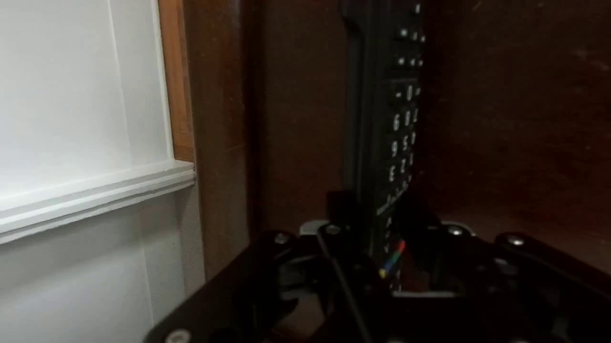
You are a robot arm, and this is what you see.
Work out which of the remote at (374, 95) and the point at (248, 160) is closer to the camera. The remote at (374, 95)
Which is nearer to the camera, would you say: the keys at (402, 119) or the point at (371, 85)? The point at (371, 85)
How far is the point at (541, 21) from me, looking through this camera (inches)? 5 inches
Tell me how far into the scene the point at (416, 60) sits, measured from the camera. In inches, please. 6 inches
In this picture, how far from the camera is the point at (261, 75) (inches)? 9 inches
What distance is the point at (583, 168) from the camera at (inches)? 5 inches
